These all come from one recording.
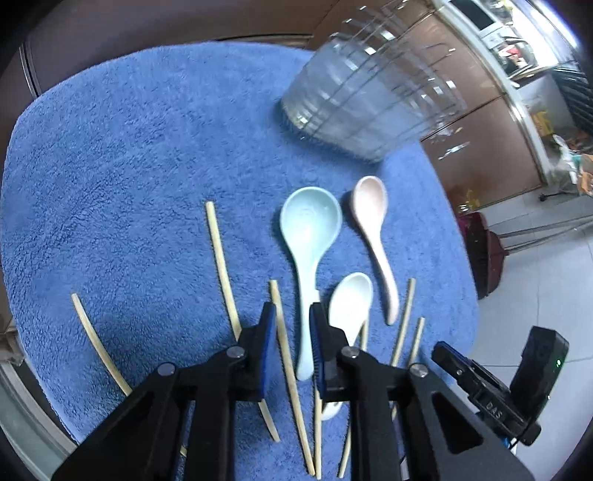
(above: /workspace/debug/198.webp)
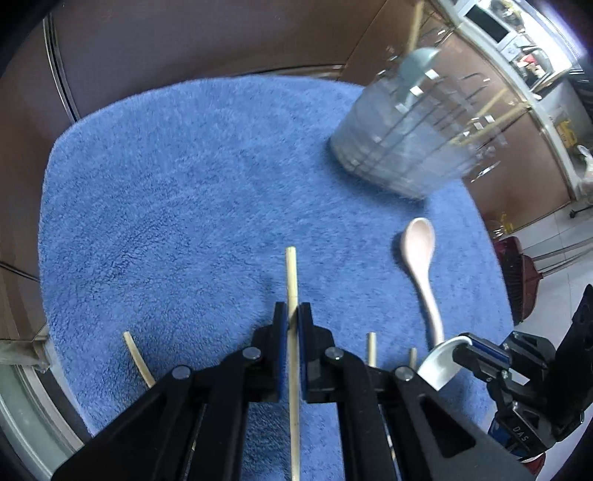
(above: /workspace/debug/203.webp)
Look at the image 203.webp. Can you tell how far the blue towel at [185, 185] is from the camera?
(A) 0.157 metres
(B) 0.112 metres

(A) 0.157 metres

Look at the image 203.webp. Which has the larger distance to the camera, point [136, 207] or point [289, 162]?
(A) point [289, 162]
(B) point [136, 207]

(A) point [289, 162]

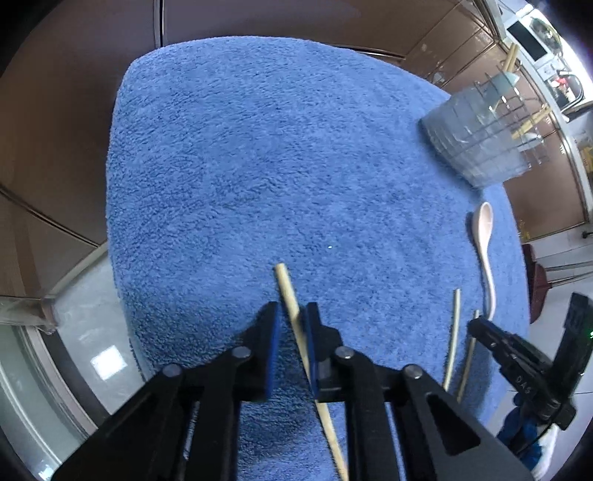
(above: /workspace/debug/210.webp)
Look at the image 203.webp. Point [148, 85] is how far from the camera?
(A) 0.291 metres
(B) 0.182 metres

(B) 0.182 metres

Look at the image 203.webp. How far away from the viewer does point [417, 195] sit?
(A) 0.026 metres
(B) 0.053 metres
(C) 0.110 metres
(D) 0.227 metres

(D) 0.227 metres

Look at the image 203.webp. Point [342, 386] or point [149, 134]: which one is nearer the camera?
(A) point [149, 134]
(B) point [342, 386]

(B) point [342, 386]

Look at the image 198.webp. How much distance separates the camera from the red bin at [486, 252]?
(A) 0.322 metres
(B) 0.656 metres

(B) 0.656 metres

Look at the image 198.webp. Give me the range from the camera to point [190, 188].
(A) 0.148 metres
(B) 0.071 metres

(A) 0.148 metres

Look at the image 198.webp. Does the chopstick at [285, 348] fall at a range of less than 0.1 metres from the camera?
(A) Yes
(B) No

(B) No

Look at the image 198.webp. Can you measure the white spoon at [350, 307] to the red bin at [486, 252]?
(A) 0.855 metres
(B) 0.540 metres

(A) 0.855 metres

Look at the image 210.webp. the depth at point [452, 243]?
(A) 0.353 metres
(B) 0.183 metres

(B) 0.183 metres

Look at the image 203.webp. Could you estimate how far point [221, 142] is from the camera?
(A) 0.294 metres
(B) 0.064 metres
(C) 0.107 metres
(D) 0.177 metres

(D) 0.177 metres

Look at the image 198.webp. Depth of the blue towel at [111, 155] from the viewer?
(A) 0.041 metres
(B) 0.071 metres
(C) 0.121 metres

(C) 0.121 metres

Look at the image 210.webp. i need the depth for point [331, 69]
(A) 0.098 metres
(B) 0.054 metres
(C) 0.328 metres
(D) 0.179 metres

(D) 0.179 metres

